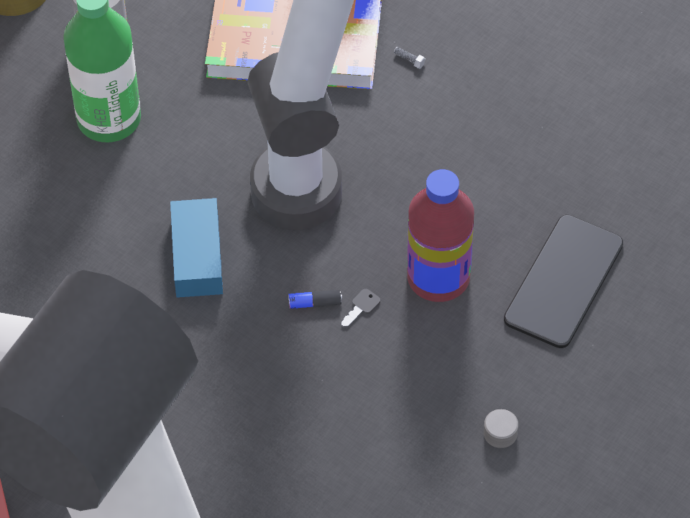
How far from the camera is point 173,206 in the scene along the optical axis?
8.139 ft

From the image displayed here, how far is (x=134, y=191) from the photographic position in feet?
8.292

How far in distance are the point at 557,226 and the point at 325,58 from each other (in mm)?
323

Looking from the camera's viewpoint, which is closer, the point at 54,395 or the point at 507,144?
the point at 54,395

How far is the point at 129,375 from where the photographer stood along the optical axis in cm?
152.3

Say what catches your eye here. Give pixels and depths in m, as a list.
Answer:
- cylinder (500, 428): 2.353 m
- bolt (410, 57): 2.606 m

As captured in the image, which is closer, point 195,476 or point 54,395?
point 54,395

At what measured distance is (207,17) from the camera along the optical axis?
2649 millimetres

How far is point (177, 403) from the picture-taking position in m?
2.393

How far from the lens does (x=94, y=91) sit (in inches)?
98.09

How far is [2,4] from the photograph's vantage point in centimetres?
263.7

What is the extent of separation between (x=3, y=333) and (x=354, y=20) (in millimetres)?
1101

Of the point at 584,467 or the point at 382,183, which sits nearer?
the point at 584,467

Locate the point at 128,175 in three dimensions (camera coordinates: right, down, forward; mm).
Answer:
(-216, -83, 2539)

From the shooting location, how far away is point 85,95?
8.207 feet

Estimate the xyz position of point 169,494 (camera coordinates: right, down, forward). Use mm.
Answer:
(-111, 149, 1616)

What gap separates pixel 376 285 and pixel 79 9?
1.275ft

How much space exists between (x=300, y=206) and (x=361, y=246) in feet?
0.239
